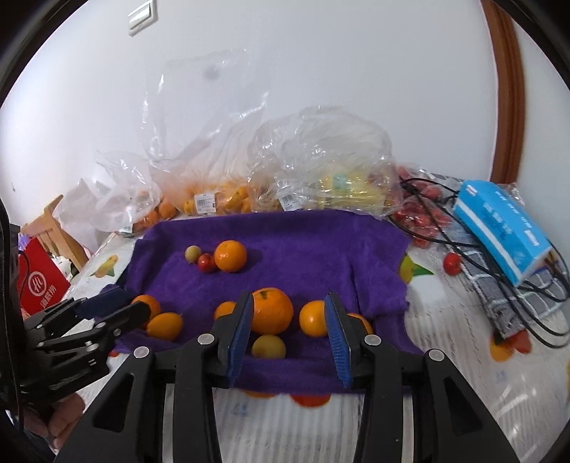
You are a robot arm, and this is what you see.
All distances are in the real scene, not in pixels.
The spot at pixel (335, 75) lies at a distance from the spot at pixel (291, 361) of about 437 mm.
Measured from the camera, the spot at pixel (426, 393) is 49 mm away.
The spot at pixel (312, 123) appears at a camera distance of 157 mm.
The spot at pixel (291, 361) has a depth from the camera of 140 mm.
In the comparison between the spot at pixel (154, 131) and the spot at pixel (333, 223), the closer to the camera is the spot at pixel (154, 131).
The spot at pixel (362, 345) lies at roughly 73 mm from the camera.
